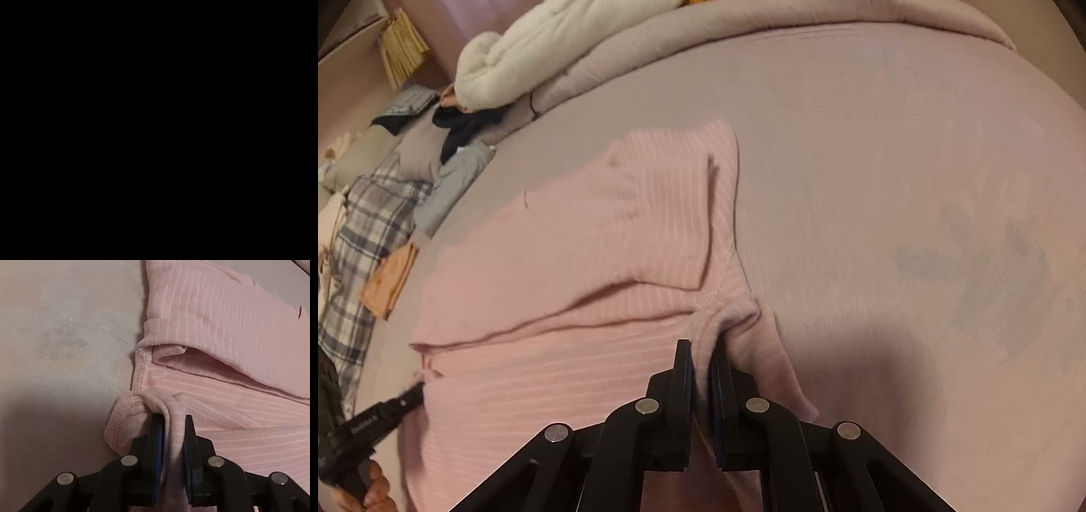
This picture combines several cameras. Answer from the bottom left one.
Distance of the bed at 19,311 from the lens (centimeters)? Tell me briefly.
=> I'd say 12.0 cm.
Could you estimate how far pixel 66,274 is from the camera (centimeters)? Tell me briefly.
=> Roughly 14.7 cm.
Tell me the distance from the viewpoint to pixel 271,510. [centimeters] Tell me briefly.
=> Roughly 5.5 cm from the viewpoint.
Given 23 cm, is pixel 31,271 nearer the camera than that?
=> Yes
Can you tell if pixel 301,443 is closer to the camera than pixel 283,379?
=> Yes
